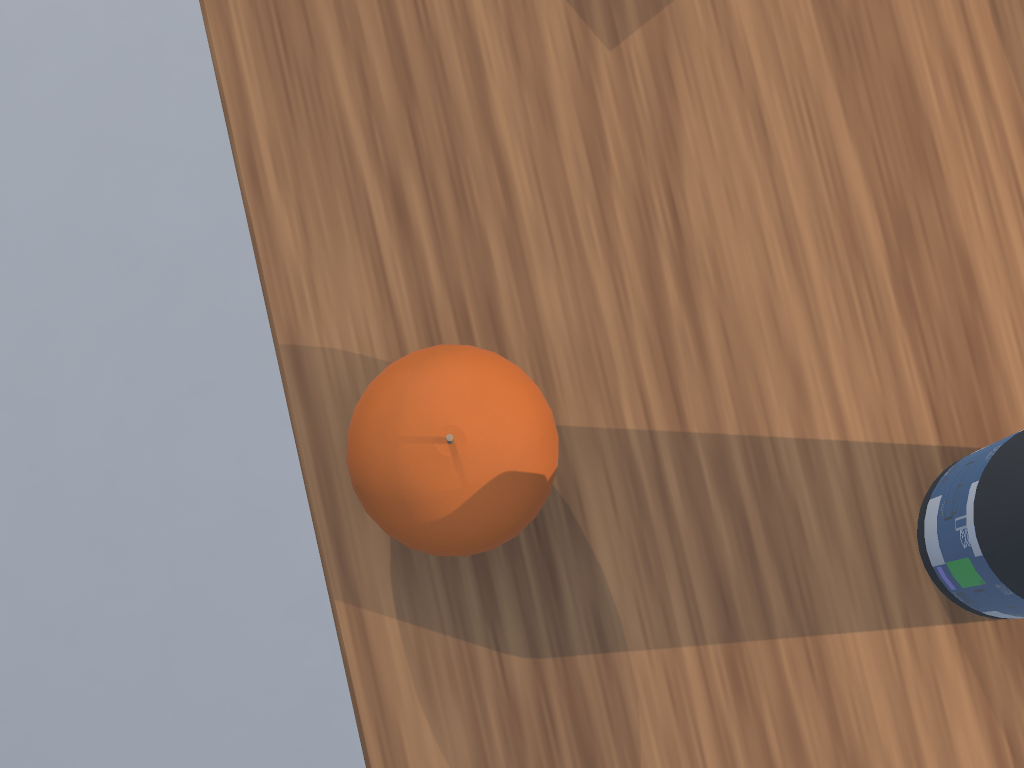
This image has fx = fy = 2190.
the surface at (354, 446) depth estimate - 78.3 cm
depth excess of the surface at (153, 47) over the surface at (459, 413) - 105.5 cm
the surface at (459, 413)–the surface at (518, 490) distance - 3.5 cm
